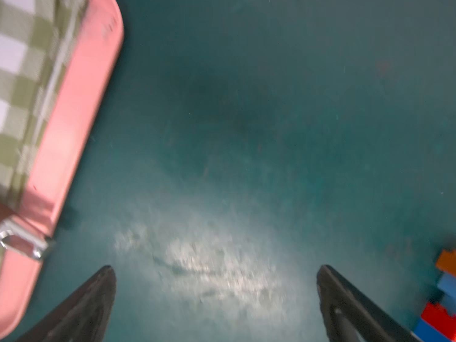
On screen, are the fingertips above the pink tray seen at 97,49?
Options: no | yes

no

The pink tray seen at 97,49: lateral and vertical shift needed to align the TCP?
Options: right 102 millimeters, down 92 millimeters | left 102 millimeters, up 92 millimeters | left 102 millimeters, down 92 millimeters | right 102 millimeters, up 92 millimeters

left 102 millimeters, up 92 millimeters

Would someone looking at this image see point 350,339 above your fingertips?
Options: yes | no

no

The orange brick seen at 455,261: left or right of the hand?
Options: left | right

right

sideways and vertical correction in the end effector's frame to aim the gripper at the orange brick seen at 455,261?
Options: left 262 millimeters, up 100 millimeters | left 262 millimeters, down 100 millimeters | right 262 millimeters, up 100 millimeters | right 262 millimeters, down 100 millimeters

right 262 millimeters, down 100 millimeters

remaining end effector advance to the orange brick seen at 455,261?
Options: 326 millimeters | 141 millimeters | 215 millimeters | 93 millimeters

93 millimeters

